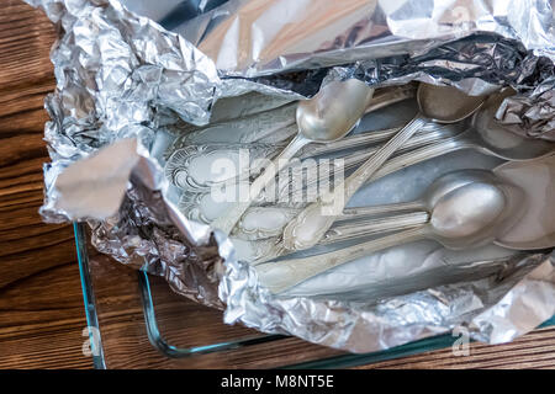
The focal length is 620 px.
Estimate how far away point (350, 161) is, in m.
0.523
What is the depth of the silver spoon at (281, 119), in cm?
53.5
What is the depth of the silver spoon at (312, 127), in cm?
52.1
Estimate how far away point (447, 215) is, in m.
0.514
